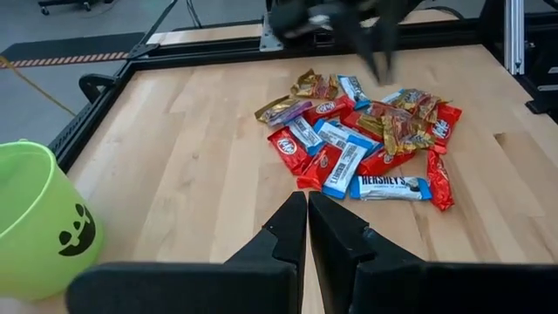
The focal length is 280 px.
(1) To get my fingers lined up with the green bucket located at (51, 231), which way and how far do I move sideways (mm)? A rough figure will do. Don't use digits.
Solution: Left two hundred twenty-eight millimetres.
(2) To get my fingers lined up with the candy located at (312, 178), which way and how far do I move sideways (mm)? A rough figure will do. Don't use digits.
Solution: Right twenty-nine millimetres.
(3) If the gripper moves 150 millimetres in the direction it points, is it still short of the candy located at (312, 178), or not? Write 1 for yes and 0 for no.
Solution: 1
(4) Need depth of the green bucket from the camera. Answer in mm. A rough figure will do. Don't use digits.
Solution: Two hundred sixty-four millimetres.
